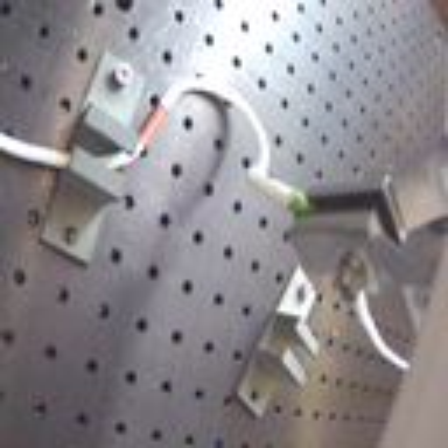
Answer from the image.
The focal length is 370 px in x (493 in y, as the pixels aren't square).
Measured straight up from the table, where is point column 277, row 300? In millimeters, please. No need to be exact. 0
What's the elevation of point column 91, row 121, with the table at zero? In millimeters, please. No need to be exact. 26
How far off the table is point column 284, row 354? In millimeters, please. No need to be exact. 28
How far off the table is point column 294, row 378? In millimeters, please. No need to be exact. 27
